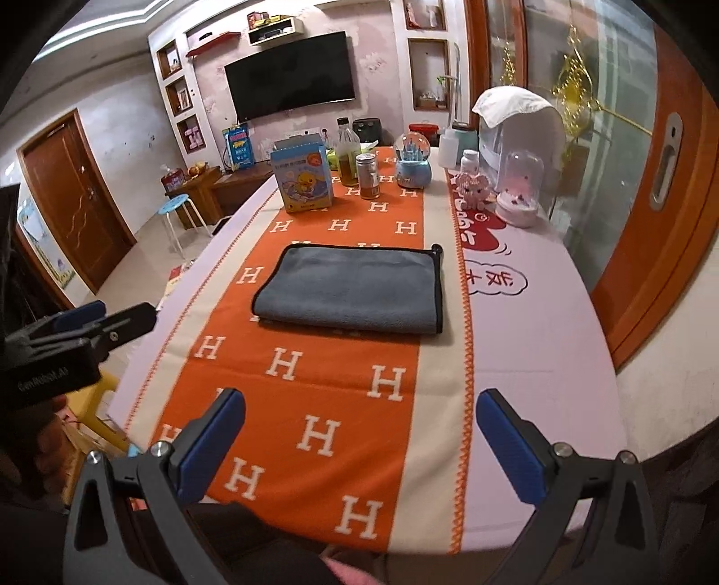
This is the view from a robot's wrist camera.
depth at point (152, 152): 249.5 cm.
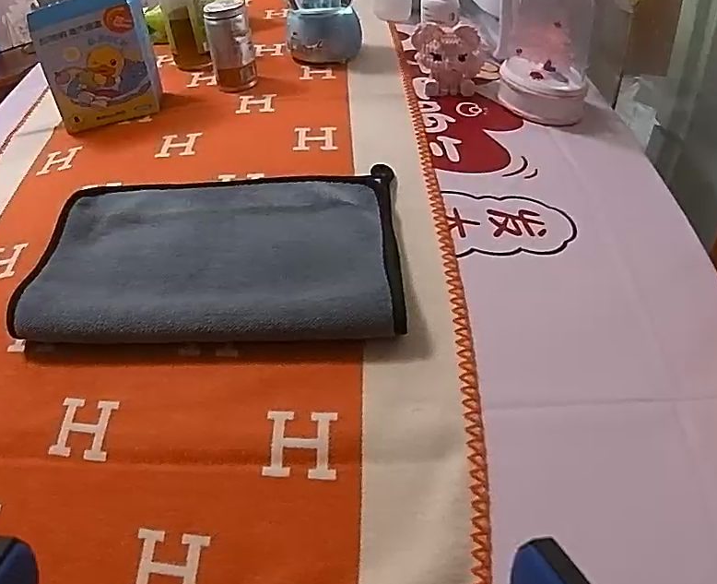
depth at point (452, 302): 41.8 cm.
